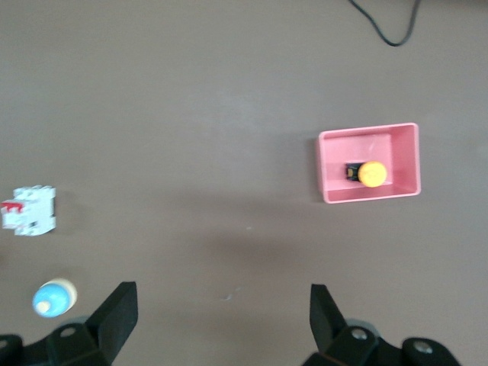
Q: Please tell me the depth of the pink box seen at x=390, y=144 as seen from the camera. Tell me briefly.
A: About 50.2cm from the camera.
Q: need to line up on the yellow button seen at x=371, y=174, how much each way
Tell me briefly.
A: Shift 19.6cm right and 4.2cm up.
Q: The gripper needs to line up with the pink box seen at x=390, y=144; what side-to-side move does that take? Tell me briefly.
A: That's 26.2cm right.
